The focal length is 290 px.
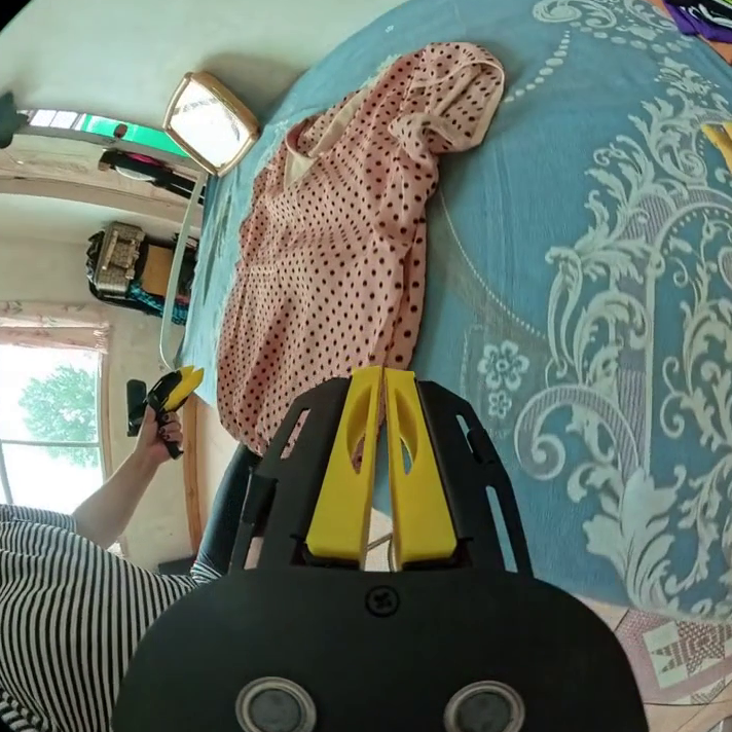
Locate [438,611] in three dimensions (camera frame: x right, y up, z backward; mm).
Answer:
(13, -45, -40)

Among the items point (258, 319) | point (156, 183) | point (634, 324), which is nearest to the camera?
point (634, 324)

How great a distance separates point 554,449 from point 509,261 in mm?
148

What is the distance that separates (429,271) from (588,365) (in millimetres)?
163

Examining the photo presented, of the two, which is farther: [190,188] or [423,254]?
[190,188]

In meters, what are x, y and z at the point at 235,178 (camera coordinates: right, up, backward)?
(-0.450, 0.640, -0.816)

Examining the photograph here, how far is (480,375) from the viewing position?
0.706ft

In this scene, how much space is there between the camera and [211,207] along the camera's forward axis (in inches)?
38.98

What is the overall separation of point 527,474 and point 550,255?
0.164 metres

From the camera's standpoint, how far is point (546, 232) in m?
0.184

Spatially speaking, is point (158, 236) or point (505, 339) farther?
point (158, 236)

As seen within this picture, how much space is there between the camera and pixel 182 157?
912 mm

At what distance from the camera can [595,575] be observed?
12.3 cm

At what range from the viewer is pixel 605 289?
0.152 metres

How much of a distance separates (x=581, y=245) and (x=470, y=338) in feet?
0.379

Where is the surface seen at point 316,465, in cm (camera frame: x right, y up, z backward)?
(-1.4, -2.7, -7.7)

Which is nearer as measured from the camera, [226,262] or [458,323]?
[458,323]

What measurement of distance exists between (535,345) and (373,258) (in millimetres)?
183

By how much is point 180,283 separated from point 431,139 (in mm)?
2562

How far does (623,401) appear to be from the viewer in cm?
13.7

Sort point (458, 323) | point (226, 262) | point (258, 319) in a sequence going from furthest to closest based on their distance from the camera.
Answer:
point (226, 262) > point (258, 319) > point (458, 323)

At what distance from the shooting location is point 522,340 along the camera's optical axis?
0.194 metres

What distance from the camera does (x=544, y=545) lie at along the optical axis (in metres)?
0.155
